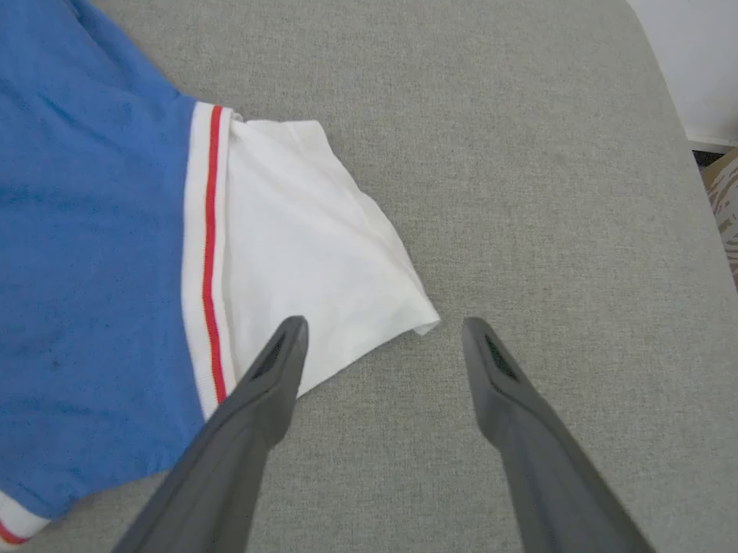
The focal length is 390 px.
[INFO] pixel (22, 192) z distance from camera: 180 mm.
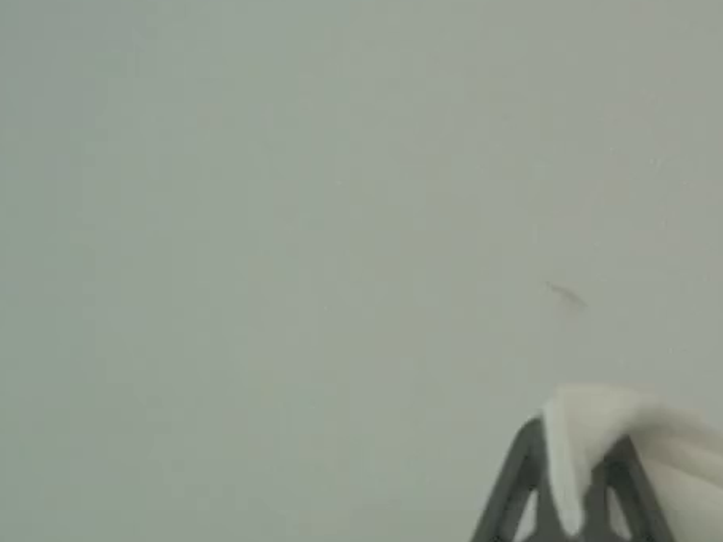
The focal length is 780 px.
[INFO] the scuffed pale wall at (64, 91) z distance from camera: 264 mm.
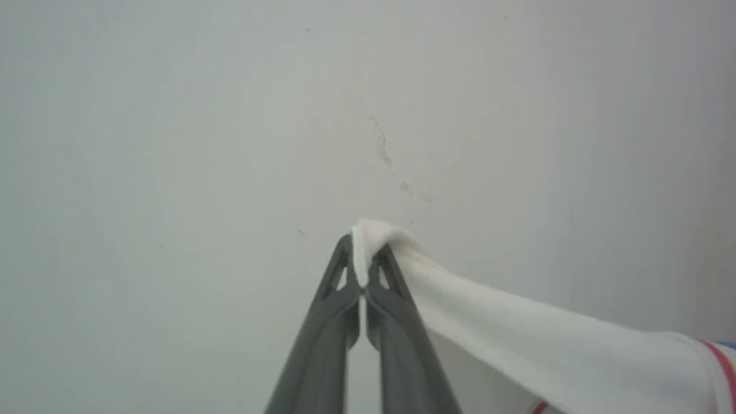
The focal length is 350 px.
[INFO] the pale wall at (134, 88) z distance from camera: 469 mm.
